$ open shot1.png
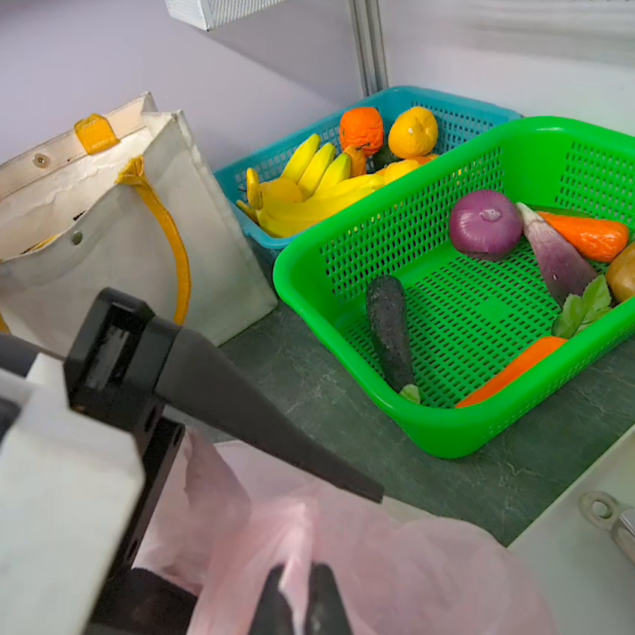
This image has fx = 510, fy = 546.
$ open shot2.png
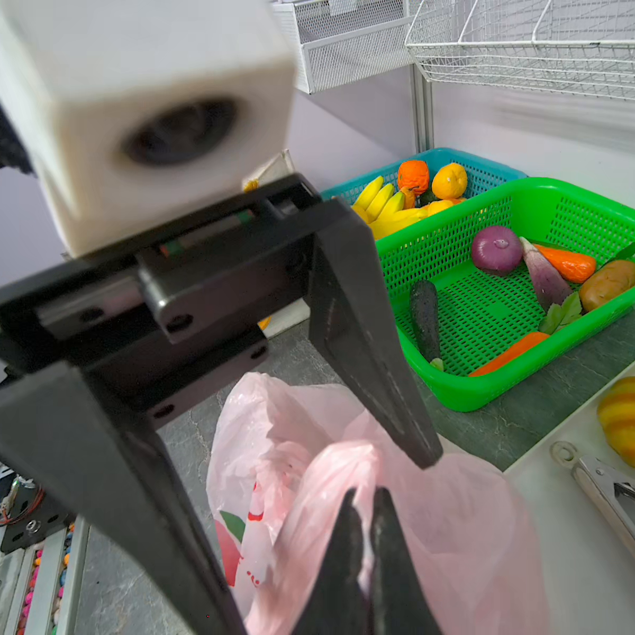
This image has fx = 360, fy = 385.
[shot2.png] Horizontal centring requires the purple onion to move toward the left.
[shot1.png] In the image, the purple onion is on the right.
